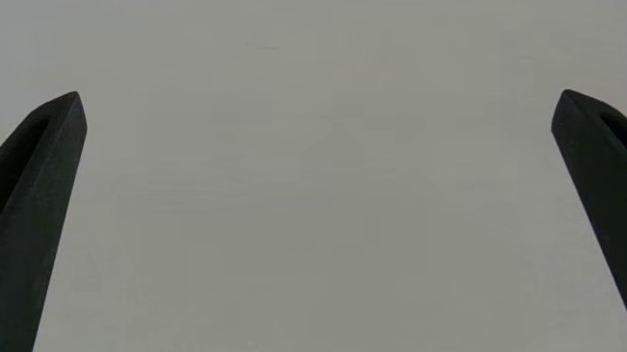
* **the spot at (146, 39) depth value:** 32.2cm
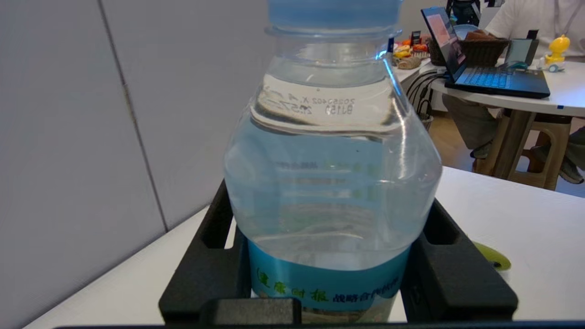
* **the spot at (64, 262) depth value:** 31.0cm
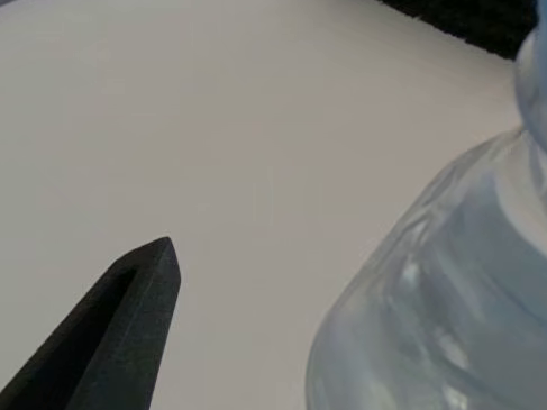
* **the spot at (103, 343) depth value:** 9.7cm
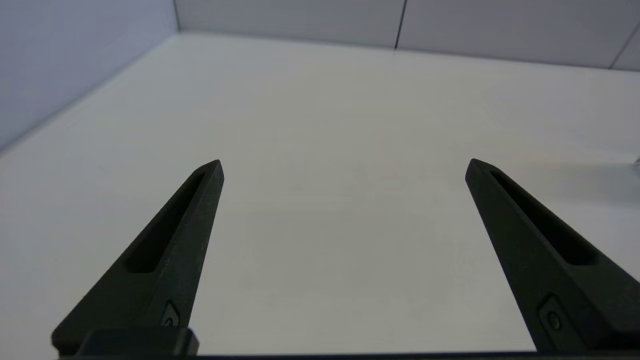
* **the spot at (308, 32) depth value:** 58.9cm
